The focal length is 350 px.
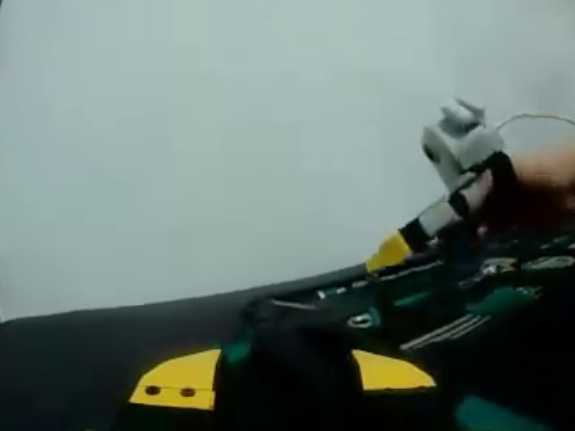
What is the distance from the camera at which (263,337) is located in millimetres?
239

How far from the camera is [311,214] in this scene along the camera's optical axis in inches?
26.50

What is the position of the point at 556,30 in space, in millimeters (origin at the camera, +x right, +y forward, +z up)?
(1182, 1003, 788)

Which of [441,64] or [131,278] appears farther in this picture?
[441,64]

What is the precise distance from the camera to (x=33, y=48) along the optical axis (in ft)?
1.708

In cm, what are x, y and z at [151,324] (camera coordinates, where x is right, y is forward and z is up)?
(-18.2, 42.6, -14.8)

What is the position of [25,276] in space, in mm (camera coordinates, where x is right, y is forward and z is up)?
(-496, 513, -123)

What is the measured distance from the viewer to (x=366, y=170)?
709 mm

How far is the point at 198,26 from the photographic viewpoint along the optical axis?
2.034 ft

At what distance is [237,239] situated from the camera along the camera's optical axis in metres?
0.633

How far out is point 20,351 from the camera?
0.307 metres

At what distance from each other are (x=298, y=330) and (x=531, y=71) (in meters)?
1.218

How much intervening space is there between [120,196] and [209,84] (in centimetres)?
27.4

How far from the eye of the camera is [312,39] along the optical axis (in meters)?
0.686

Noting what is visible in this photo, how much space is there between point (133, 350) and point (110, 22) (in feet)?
2.072

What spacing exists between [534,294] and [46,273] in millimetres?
707

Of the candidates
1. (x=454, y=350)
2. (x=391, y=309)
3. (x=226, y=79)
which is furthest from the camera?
(x=226, y=79)

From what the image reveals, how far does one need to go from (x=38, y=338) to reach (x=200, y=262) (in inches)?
12.62

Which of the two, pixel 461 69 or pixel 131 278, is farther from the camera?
pixel 461 69

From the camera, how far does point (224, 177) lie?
24.79 inches

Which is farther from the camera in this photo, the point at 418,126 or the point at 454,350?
the point at 418,126

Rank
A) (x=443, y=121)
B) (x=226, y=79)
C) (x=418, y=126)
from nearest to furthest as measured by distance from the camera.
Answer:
(x=443, y=121)
(x=226, y=79)
(x=418, y=126)

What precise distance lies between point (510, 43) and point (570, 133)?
16.60 inches
